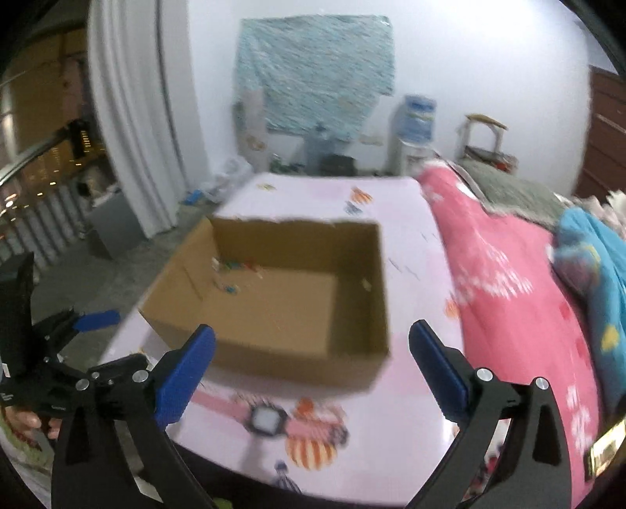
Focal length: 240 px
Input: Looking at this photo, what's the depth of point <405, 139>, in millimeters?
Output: 1611 millimeters
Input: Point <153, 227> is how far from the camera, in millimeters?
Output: 1397 millimeters
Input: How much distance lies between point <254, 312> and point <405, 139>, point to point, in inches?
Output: 71.1 inches
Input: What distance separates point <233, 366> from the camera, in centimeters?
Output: 28.0 centimeters
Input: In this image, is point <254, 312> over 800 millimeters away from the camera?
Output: no
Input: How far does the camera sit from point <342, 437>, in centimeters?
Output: 22.6 centimeters
